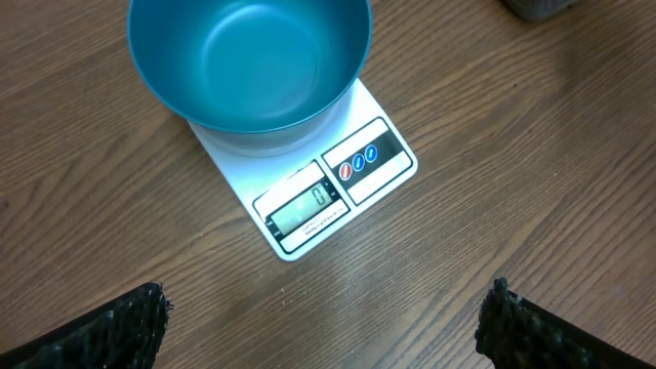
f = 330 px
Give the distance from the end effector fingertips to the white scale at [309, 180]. 0.203 meters
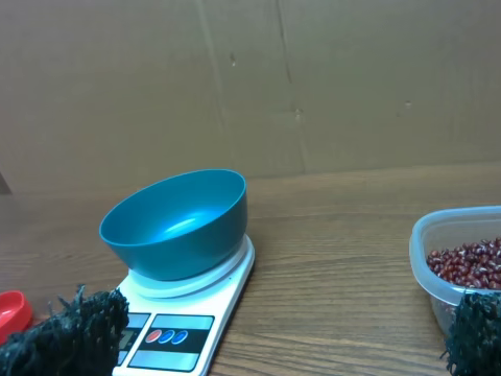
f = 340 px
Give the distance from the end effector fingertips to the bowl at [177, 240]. 0.251 meters
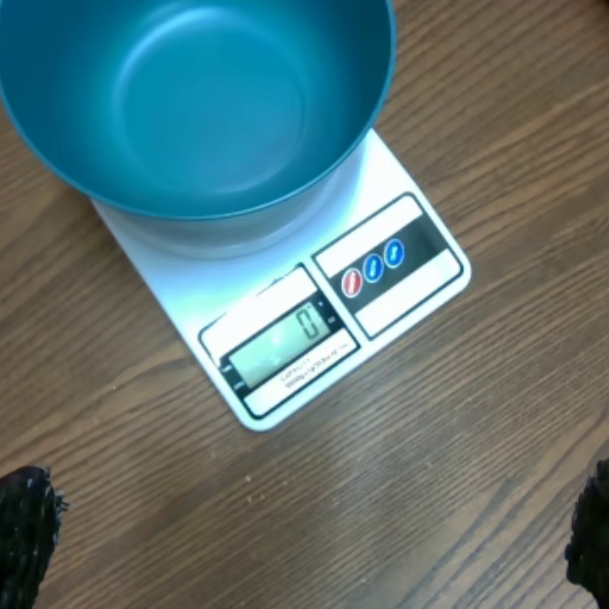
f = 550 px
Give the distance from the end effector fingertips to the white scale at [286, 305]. 0.202 meters
